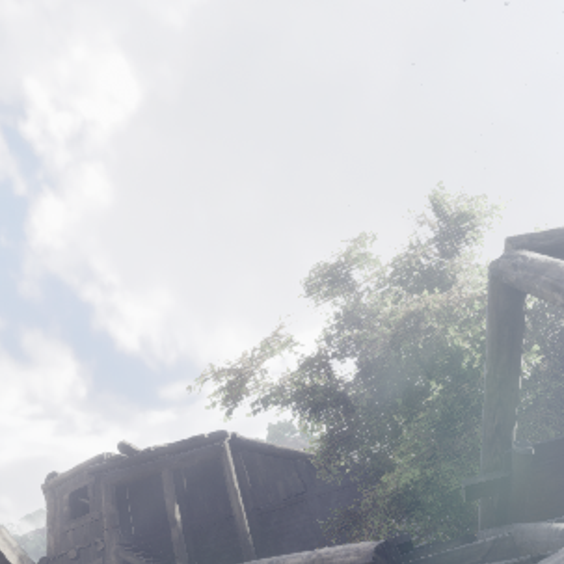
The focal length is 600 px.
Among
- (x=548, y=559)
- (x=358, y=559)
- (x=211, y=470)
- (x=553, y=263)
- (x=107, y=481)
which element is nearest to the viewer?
(x=548, y=559)

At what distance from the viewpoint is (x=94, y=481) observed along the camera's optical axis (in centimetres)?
2240

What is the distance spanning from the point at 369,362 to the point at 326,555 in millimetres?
5256

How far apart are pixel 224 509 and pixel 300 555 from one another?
16508mm

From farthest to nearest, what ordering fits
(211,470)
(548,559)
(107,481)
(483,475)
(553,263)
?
(211,470) → (107,481) → (483,475) → (553,263) → (548,559)

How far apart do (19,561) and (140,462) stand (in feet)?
52.9

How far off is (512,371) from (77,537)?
62.8ft

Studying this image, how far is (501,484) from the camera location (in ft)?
28.2

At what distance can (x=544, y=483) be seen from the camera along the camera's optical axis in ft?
29.2

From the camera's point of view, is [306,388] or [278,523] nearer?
[306,388]

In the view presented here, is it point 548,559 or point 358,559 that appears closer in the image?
point 548,559

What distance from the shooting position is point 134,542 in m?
23.0

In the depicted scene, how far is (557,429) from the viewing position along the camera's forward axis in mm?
11676

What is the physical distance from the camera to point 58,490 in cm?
2249

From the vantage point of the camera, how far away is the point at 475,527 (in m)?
12.2

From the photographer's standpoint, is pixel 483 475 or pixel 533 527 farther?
pixel 483 475

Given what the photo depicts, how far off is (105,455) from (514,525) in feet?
60.0

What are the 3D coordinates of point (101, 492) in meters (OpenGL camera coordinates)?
(-6.57, -7.76, -22.09)

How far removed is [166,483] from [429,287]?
41.8 feet

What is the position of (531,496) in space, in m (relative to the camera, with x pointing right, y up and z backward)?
(3.85, -3.31, -9.05)

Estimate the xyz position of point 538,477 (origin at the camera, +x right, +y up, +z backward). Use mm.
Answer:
(3834, -2925, -8750)

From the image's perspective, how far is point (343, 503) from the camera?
23061mm

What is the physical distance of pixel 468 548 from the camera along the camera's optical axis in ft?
23.8
